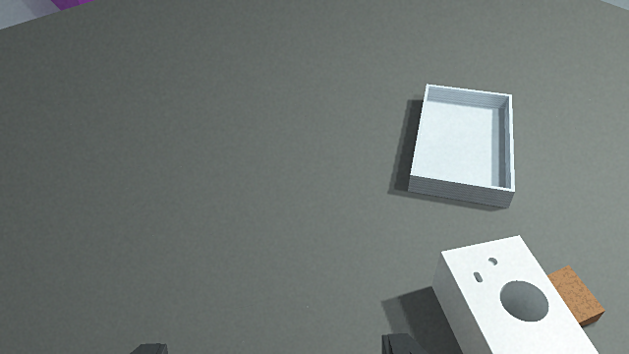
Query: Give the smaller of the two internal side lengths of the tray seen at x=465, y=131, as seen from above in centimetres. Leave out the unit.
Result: 10.7
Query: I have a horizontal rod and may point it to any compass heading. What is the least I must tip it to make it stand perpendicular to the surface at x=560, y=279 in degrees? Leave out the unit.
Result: 68
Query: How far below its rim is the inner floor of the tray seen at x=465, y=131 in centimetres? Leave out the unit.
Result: 2.3
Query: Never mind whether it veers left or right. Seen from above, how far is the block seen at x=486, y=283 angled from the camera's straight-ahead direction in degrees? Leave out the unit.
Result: 12
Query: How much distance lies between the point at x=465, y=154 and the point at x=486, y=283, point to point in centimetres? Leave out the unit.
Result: 23.2
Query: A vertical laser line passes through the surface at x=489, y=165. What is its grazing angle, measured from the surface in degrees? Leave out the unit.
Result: 90
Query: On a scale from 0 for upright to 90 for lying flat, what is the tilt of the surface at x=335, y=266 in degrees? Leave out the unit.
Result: 90
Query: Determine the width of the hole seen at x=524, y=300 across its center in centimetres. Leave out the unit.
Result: 4.0
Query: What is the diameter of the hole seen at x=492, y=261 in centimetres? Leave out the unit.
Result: 0.9
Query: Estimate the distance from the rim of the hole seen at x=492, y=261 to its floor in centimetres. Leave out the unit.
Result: 0.4
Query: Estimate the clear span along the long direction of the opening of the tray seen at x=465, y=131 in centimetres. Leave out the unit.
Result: 17.9
